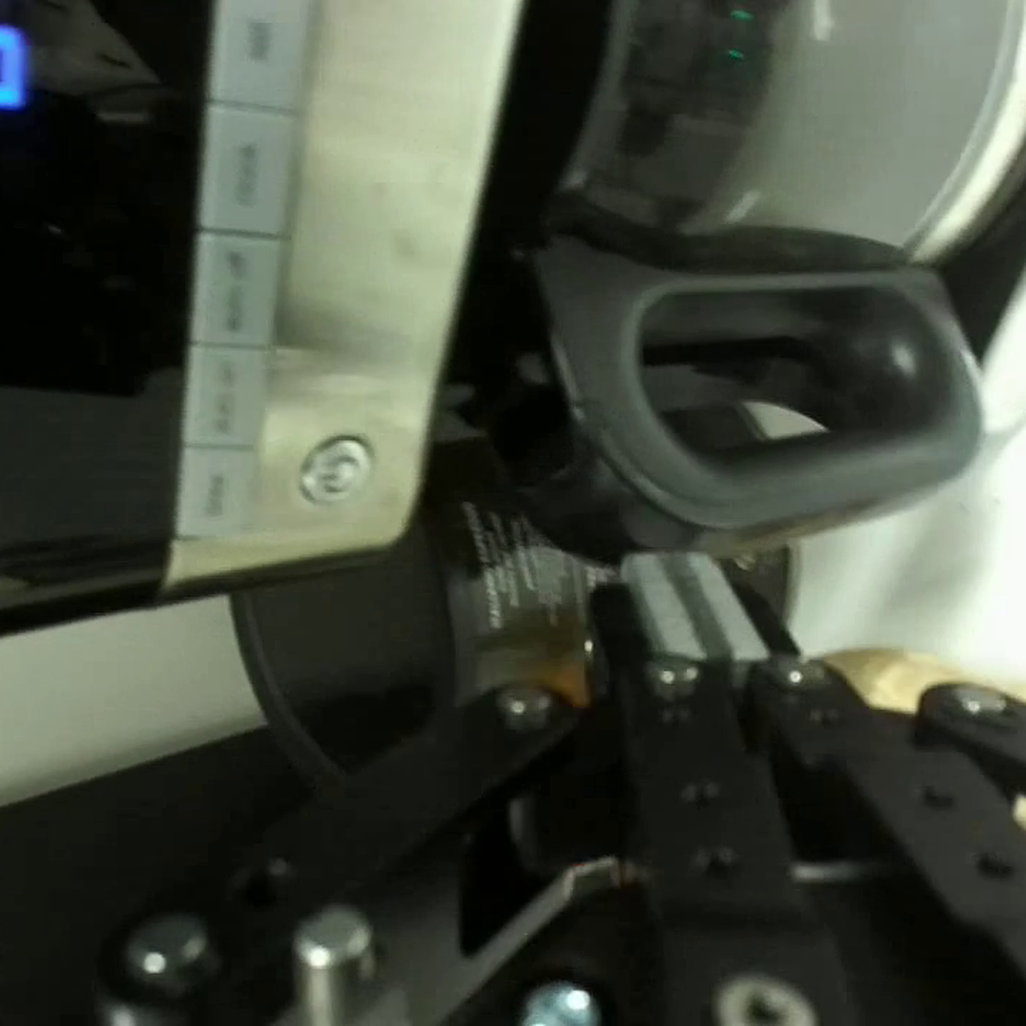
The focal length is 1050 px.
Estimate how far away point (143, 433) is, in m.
0.157
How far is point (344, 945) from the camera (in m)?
0.087
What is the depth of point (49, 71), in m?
0.126
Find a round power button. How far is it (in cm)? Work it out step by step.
Location: (337, 468)
Edges: (301, 469), (371, 469)
Size in pixels = 371 - 301 = 70 px
Physical size ~ 1.3 cm
Distance = focal length * physical size / size in pixels = 1050 * 1.3 / 70 = 19.5 cm
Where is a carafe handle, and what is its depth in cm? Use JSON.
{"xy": [810, 462], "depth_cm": 23.5}
